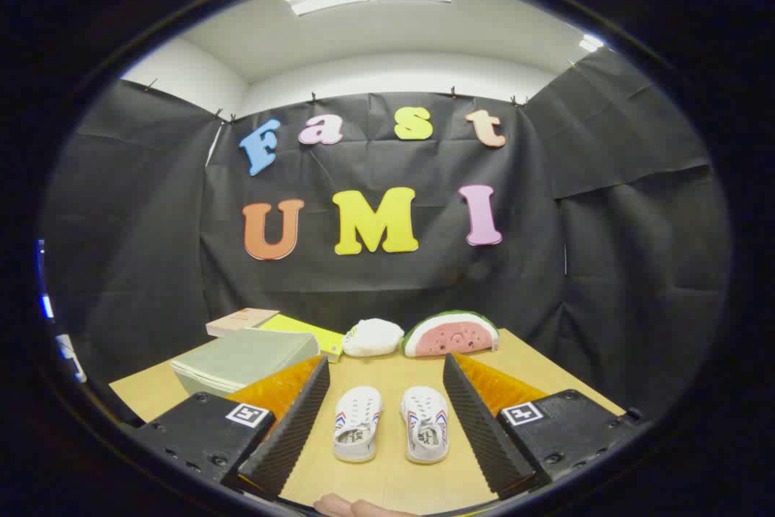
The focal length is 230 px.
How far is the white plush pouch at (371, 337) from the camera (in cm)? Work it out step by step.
Physical span ≈ 18.1 cm
Edges: (341, 341), (404, 334)
Span in the image = √((404 - 341)² + (341 - 334)²) = 63 px
Distance = focal length × physical span / span in the image = 230 × 18.1 / 63 = 66.1 cm
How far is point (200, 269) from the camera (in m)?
0.895
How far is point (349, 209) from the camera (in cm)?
90.9
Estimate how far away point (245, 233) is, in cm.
93.3
